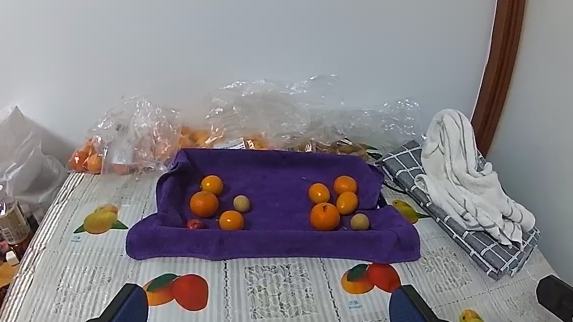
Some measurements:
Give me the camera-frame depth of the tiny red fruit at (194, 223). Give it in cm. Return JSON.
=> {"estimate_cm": 39.4}
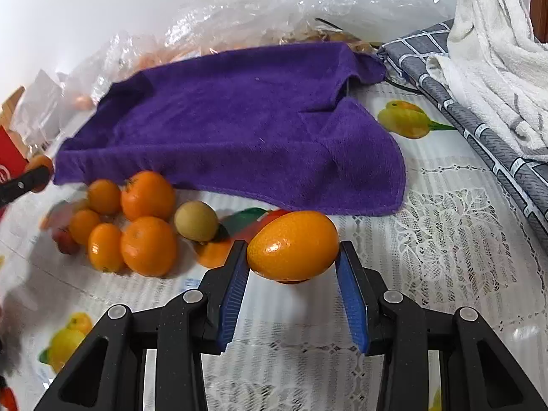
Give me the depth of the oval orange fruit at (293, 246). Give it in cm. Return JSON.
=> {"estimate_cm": 10.0}
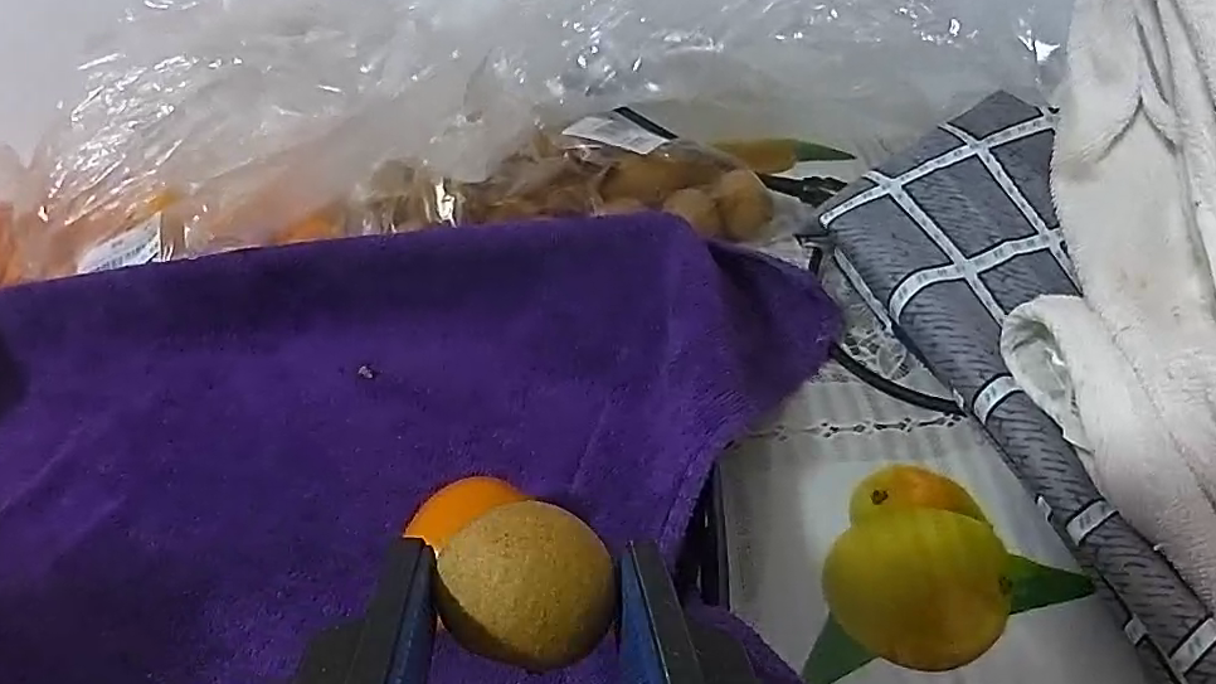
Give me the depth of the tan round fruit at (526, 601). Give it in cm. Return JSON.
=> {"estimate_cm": 10.2}
